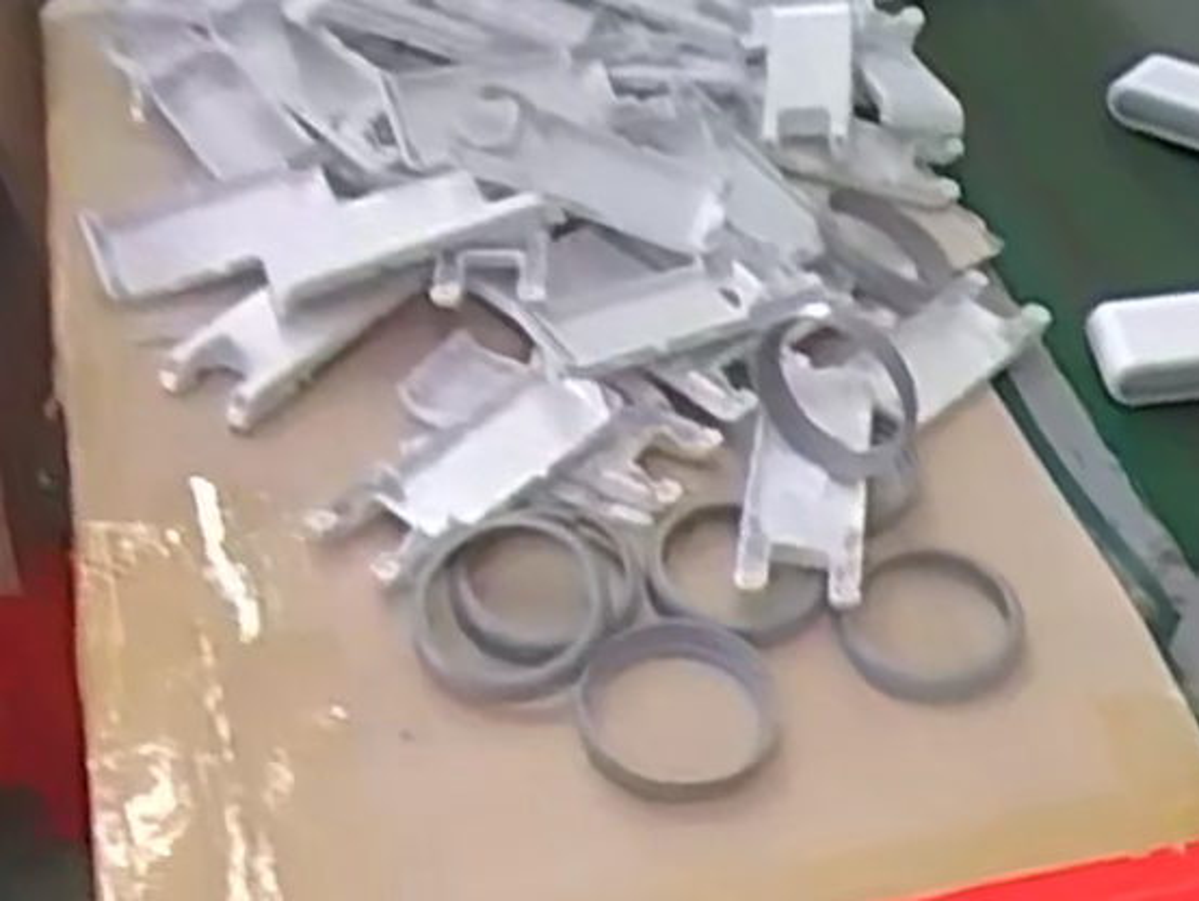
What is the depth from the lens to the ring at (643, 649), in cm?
50.0
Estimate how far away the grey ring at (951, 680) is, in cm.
53.8
